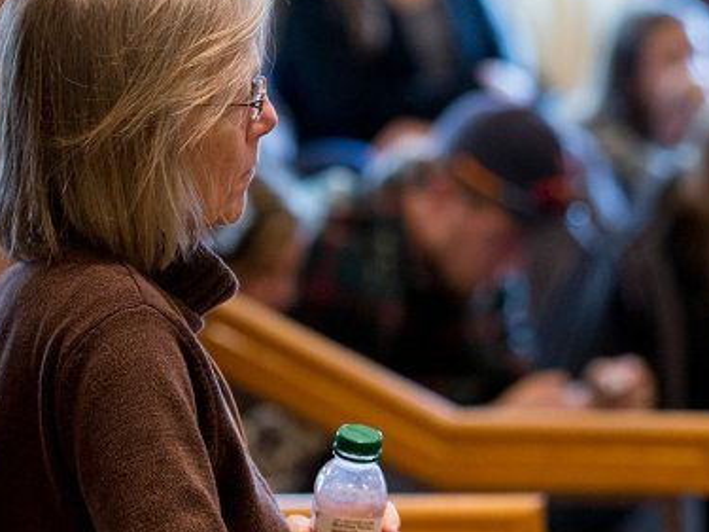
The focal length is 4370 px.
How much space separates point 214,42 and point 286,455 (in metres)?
3.40

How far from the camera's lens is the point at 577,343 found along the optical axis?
8.32 meters

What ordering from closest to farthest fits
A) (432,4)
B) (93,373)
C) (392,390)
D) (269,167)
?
(93,373) < (392,390) < (269,167) < (432,4)

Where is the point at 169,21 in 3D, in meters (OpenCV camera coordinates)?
(-0.15, -0.19, 3.45)

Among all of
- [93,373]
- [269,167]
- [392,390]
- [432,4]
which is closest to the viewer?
[93,373]

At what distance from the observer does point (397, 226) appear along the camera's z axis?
25.2ft

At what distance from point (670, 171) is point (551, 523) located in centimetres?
94

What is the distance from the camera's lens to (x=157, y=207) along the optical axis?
342 cm

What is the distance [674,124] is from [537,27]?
5.49 meters

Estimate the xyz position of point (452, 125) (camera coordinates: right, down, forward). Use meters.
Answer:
(0.18, -0.25, 7.97)

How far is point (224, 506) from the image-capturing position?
348 cm

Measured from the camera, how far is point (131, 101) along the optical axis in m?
3.40

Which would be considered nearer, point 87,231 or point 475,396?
point 87,231

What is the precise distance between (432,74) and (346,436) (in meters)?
6.27

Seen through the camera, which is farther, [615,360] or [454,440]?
[615,360]

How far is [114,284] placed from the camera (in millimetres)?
3380

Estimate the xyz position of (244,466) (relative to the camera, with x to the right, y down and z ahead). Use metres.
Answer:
(-0.09, 0.16, 3.47)

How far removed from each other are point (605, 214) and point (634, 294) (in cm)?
40

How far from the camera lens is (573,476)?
6817mm

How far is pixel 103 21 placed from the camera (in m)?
3.44

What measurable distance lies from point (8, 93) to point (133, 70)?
0.51 ft

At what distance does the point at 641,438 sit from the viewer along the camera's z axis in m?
6.83

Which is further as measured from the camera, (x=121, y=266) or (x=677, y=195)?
(x=677, y=195)
